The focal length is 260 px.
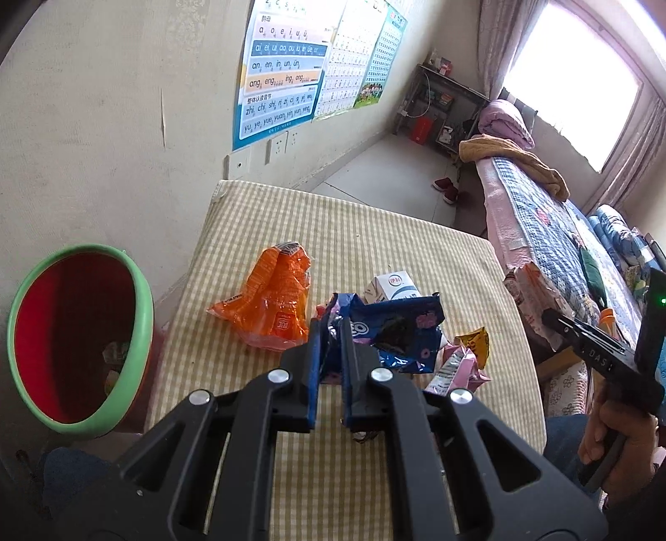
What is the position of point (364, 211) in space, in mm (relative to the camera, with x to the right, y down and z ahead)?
(54, -102, 436)

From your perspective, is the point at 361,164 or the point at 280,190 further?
the point at 361,164

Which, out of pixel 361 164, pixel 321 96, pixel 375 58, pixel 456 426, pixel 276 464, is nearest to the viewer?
pixel 456 426

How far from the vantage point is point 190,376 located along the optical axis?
0.211m

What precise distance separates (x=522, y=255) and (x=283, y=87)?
2.454 feet

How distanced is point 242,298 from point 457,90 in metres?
2.570

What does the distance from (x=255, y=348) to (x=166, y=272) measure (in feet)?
1.581

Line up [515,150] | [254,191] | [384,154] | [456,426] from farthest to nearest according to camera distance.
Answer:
[384,154] → [515,150] → [254,191] → [456,426]

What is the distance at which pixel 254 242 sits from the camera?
1.095ft

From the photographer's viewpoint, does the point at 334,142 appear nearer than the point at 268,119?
No

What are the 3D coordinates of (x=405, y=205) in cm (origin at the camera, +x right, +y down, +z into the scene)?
(39.9, -35.6, 134.9)

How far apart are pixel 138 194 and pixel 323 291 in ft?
1.313

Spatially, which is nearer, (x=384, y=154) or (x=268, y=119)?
(x=268, y=119)

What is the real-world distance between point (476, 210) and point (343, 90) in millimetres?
822

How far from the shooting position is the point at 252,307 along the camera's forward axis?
24.7 centimetres

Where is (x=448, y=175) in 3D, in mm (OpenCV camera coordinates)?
(931, -757, 1822)

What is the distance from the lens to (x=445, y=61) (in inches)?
65.04

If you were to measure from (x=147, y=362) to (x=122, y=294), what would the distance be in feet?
0.579

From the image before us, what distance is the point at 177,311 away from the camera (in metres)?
0.247

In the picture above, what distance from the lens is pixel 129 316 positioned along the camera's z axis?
0.319m

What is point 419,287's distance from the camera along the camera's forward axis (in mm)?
363

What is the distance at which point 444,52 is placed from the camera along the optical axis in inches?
62.67

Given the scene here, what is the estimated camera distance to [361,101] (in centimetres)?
108.9
